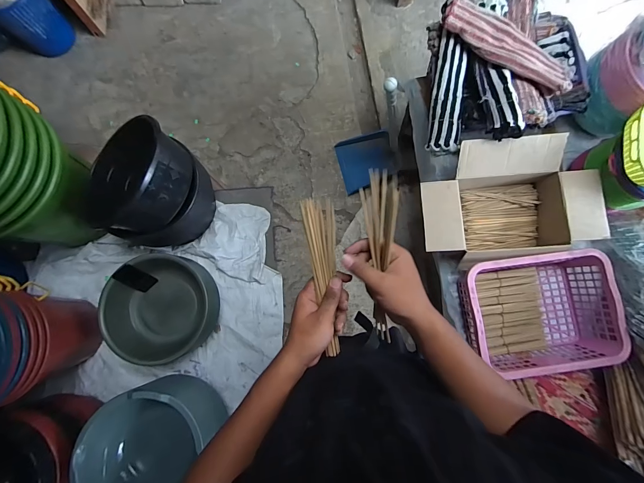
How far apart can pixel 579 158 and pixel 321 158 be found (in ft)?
3.124

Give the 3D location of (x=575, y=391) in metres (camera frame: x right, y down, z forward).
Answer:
(0.676, 0.400, 0.847)

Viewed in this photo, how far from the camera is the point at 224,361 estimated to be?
4.287ft

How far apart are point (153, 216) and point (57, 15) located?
1.216 m

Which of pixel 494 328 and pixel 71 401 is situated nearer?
pixel 494 328

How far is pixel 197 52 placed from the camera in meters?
1.562

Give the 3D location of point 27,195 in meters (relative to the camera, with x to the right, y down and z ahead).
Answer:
(-0.884, -0.139, 0.951)

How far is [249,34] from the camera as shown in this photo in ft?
5.250

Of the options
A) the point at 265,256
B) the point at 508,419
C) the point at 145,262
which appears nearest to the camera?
the point at 508,419

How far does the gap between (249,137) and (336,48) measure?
25.43 inches

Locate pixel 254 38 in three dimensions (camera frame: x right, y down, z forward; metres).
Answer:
(-0.339, -1.024, 1.598)

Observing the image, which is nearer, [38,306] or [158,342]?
[38,306]

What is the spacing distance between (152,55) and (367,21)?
107.2 centimetres

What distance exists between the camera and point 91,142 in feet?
5.009

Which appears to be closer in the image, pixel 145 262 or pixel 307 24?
pixel 145 262

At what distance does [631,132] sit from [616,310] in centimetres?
46.2

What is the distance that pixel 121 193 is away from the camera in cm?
113.4

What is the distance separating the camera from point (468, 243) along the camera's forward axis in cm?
100.7

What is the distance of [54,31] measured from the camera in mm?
1449

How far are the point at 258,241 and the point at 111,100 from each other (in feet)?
3.257

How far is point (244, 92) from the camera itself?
154.4cm

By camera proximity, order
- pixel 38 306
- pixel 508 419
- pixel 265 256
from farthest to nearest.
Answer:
pixel 265 256 > pixel 38 306 > pixel 508 419

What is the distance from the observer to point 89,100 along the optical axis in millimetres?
1507
